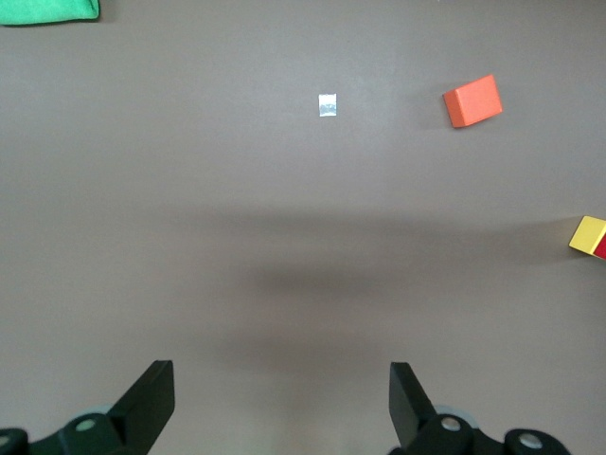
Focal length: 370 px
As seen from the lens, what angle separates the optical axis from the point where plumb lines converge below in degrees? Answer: 13
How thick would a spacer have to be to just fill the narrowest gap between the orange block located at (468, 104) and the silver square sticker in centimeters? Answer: 14.4
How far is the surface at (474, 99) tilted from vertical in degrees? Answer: 88
